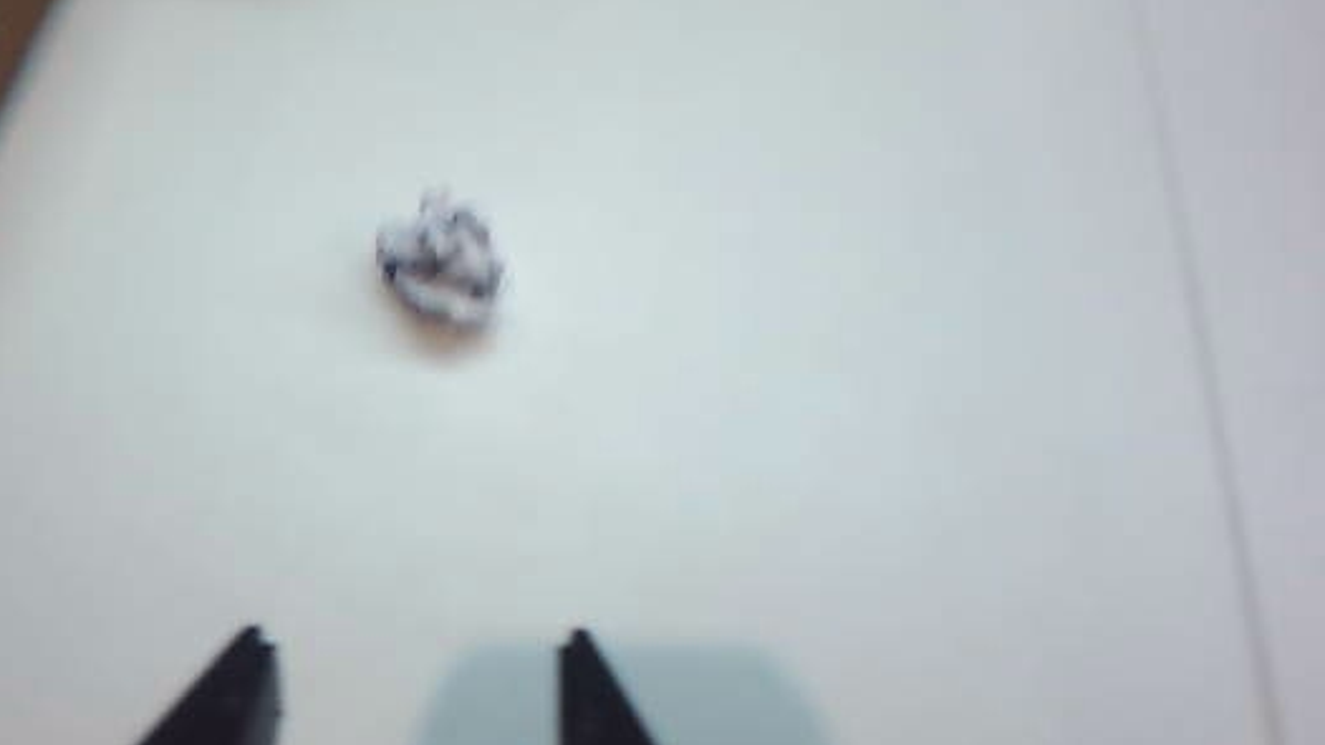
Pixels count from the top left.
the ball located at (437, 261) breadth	3.0 centimeters
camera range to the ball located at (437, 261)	30.5 centimeters
